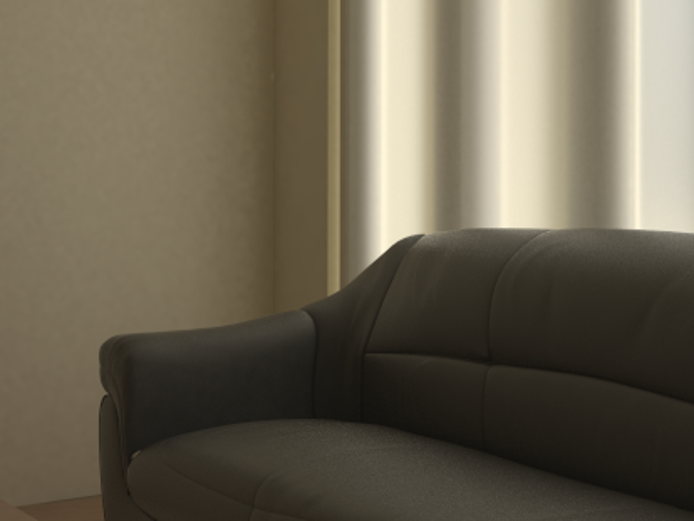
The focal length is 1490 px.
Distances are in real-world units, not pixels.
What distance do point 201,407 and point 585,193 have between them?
1081 mm

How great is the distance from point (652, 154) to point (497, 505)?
44.6 inches

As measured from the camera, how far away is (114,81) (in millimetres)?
4714

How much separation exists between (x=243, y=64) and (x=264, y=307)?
0.82 m

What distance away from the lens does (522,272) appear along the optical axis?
3.32 metres

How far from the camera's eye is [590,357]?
3.08 m

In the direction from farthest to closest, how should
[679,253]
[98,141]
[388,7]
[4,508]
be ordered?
[98,141]
[388,7]
[679,253]
[4,508]

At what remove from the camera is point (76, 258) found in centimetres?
469

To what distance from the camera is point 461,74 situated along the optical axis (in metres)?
4.10

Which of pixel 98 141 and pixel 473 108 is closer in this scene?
pixel 473 108

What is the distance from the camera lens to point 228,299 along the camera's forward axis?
4.99 metres

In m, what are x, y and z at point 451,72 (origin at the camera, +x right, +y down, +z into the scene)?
(0.29, -0.53, 4.14)

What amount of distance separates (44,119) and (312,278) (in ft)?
3.26

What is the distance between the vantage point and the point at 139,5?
4737 millimetres

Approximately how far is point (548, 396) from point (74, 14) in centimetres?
220

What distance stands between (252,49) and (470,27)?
1.13 metres

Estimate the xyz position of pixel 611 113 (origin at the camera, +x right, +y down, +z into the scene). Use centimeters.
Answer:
(65, -36, 360)

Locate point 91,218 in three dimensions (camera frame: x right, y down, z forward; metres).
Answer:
(-0.80, -0.13, 4.71)

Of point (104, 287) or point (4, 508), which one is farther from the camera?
point (104, 287)

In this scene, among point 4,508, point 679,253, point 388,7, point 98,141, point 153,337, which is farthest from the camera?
point 98,141

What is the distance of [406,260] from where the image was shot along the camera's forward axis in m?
3.81

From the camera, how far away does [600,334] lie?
305cm

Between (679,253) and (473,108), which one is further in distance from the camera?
(473,108)
